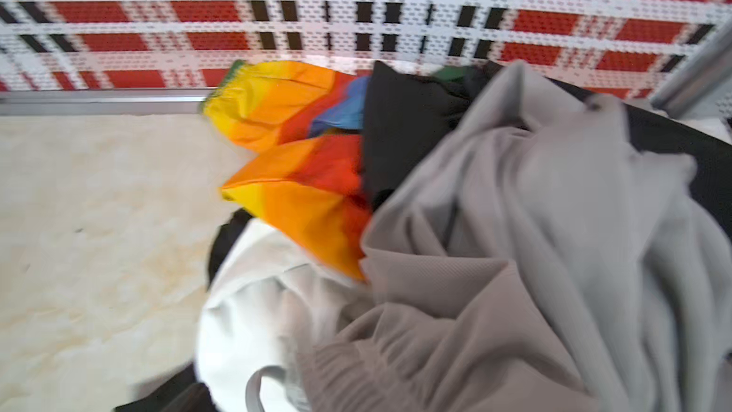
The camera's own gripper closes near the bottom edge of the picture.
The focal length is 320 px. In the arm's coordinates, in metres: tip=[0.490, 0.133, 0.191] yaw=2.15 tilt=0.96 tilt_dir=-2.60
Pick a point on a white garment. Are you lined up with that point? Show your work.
White garment: at (277, 300)
Where the gripper would land if lowered vertically: (350, 402)
Offset right in the picture ≈ -0.049 m
Offset up in the picture ≈ 0.056 m
Picture right, in the arm's axes = (cos(yaw), sin(yaw)) = (cos(2.15), sin(2.15)) = (-0.547, 0.837)
Picture up, in the arm's axes = (-sin(yaw), cos(yaw)) = (-0.837, -0.547)
Move = offset right × picture right + offset up × picture up = -0.049 × (-0.547, 0.837) + 0.056 × (-0.837, -0.547) = (-0.020, -0.072) m
Target = tip + move = (0.490, 0.133) + (-0.020, -0.072) = (0.470, 0.061) m
Length of the move = √((-0.020)² + (-0.072)²) = 0.075 m
Lined up (within 0.02 m)? 0.075 ≥ 0.02, so no
